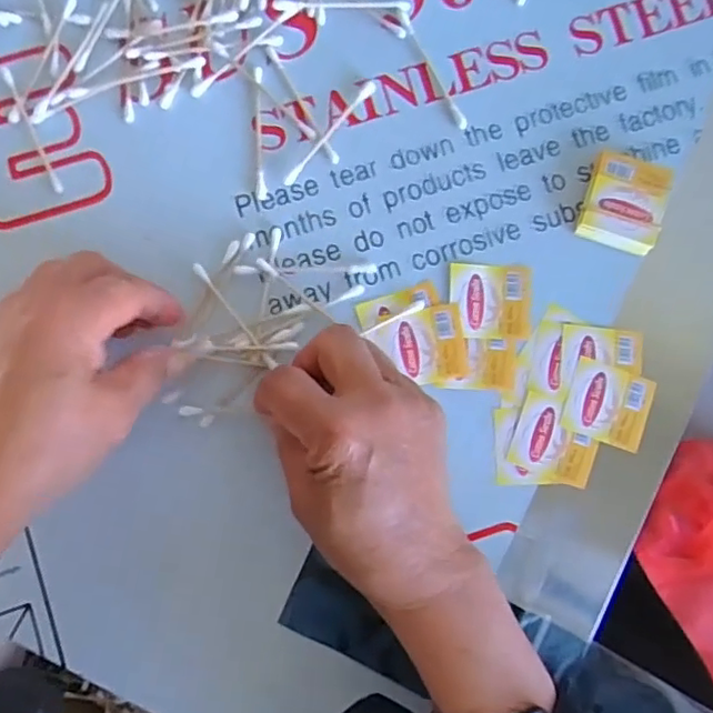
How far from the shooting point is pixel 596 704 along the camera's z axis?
0.31 meters

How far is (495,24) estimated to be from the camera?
36.4cm

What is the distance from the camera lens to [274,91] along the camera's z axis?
1.158ft

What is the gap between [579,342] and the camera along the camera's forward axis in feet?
1.13

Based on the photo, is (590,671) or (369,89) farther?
(369,89)

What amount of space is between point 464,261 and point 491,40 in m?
0.12

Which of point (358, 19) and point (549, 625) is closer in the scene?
point (549, 625)

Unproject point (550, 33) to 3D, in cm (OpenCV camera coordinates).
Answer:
(10.7, -17.9, 36.4)

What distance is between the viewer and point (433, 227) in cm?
35.1

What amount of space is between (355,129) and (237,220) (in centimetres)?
8.1

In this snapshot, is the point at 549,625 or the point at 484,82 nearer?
the point at 549,625

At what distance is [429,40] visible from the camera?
36.0cm

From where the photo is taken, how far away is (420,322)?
1.129ft

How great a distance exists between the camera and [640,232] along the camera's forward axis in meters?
0.35

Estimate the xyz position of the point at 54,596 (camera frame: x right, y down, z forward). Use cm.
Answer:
(-15.0, 12.0, 32.7)

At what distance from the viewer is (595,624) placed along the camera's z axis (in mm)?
331

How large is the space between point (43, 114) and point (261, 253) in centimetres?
13.6

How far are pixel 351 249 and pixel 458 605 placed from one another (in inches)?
7.20

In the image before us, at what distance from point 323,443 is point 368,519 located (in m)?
0.04

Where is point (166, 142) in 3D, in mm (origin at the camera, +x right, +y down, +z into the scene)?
(-101, -114, 349)

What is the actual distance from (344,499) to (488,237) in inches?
6.56
